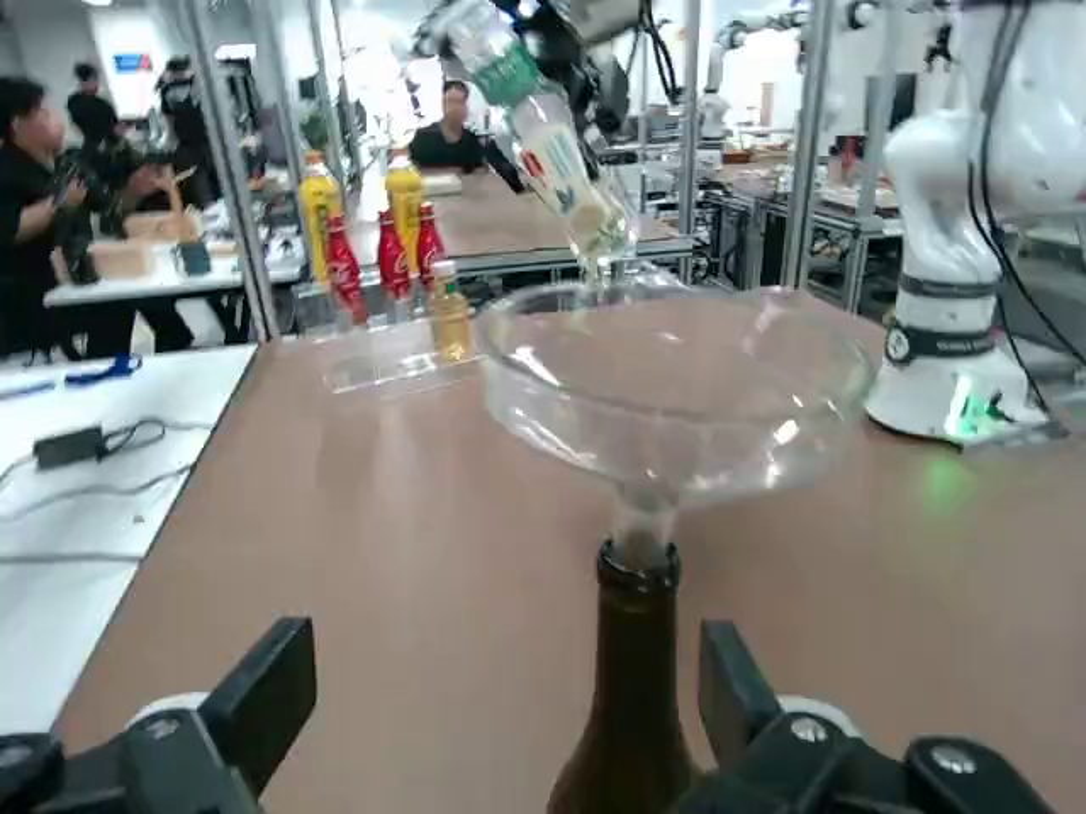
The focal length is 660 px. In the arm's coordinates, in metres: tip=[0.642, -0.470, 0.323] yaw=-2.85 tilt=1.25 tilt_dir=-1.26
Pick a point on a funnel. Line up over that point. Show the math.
Funnel: at (671, 380)
Spot straight below the gripper: below the image
Offset right in the image ~ 0.051 m
Offset up in the image ~ 0.091 m
Image right, in the arm's axes = (cos(yaw), sin(yaw)) = (cos(-2.85), sin(-2.85)) = (-0.958, -0.287)
Image up, in the arm's axes = (-sin(yaw), cos(yaw)) = (0.287, -0.958)
Move = offset right * image right + offset up * image up = 0.051 * (-0.958, -0.287) + 0.091 * (0.287, -0.958) = (-0.023, -0.102) m
New position = tip + move = (0.642, -0.470) + (-0.023, -0.102) = (0.619, -0.572) m
Length of the move = sqrt((-0.023)**2 + (-0.102)**2) = 0.105 m
Lined up already (within 0.02 m)? 0.105 >= 0.02, so no
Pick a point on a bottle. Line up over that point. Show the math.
Bottle: at (632, 713)
Spot straight below the gripper: below the image
Offset right in the image ~ 0.034 m
Offset up in the image ~ 0.060 m
Image right, in the arm's axes = (cos(yaw), sin(yaw)) = (cos(-2.85), sin(-2.85)) = (-0.958, -0.287)
Image up, in the arm's axes = (-sin(yaw), cos(yaw)) = (0.287, -0.958)
Move = offset right * image right + offset up * image up = 0.034 * (-0.958, -0.287) + 0.060 * (0.287, -0.958) = (-0.015, -0.067) m
New position = tip + move = (0.642, -0.470) + (-0.015, -0.067) = (0.627, -0.537) m
Length of the move = sqrt((-0.015)**2 + (-0.067)**2) = 0.069 m
Lined up already (within 0.02 m)? 0.069 >= 0.02, so no
